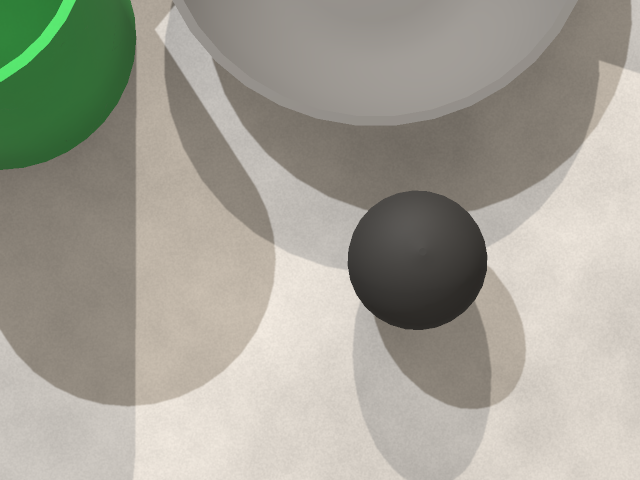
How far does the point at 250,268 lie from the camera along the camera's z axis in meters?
0.433

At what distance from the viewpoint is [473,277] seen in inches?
15.69

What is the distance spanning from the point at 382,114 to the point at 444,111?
1.9 centimetres

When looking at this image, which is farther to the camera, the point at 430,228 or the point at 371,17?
the point at 371,17

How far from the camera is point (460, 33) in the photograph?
43.6 cm

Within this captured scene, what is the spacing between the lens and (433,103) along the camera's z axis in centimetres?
41.4

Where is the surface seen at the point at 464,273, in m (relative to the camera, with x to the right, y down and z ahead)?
(0.043, 0.010, 0.395)

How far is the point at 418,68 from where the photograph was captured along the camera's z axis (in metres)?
0.432

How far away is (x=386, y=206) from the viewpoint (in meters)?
0.402

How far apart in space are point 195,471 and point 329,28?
15.0 centimetres

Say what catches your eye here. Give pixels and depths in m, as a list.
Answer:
- ball (417, 260): 0.391 m

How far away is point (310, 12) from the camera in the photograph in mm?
440

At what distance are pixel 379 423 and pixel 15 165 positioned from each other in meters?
0.143

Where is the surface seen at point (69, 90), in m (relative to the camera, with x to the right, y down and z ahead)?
(-0.072, -0.043, 0.388)

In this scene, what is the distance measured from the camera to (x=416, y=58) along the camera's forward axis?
43.5 cm

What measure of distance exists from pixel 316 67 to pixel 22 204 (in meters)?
0.105

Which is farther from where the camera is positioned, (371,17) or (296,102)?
(371,17)
